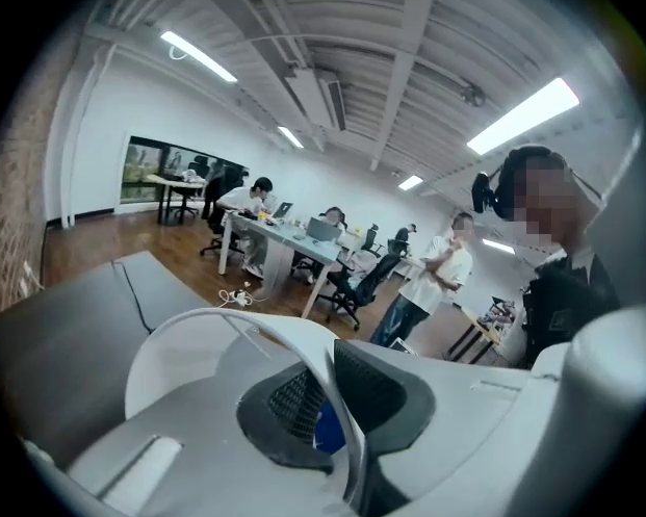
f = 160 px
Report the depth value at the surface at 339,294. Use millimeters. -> 2069 mm
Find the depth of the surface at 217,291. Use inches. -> 56.4 in
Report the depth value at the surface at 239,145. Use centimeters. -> 347.3 cm
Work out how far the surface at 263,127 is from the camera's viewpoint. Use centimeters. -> 308.5 cm
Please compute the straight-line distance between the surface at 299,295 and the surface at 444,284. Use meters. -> 1.560 m
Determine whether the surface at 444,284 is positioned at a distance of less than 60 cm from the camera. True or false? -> false
